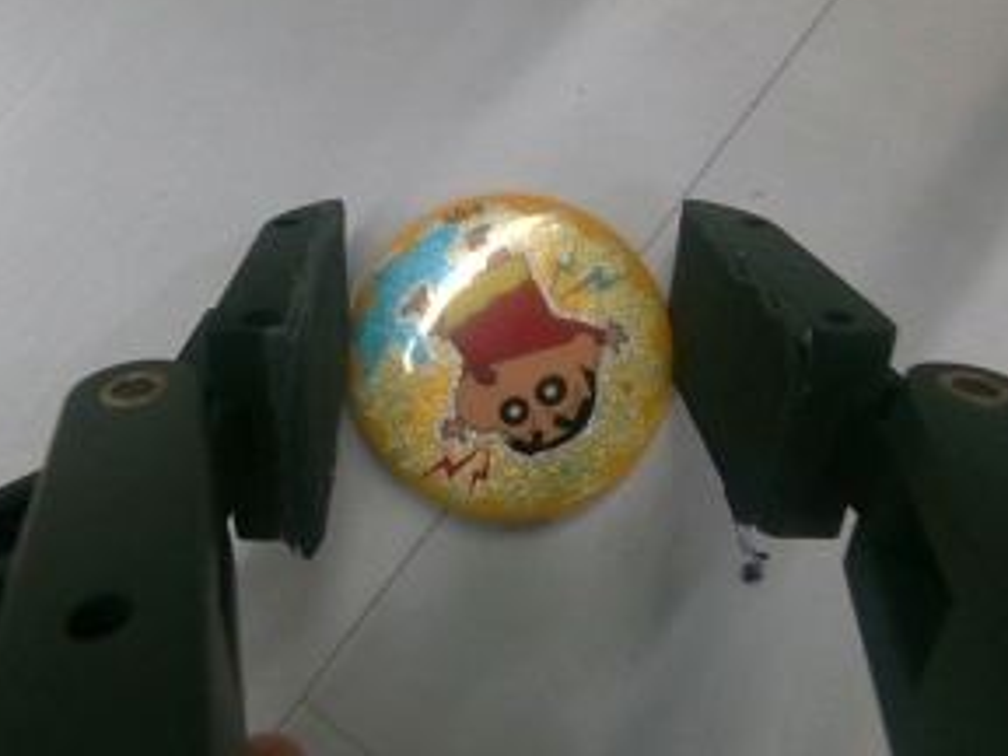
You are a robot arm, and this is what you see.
the round cartoon sticker width across = 40 millimetres
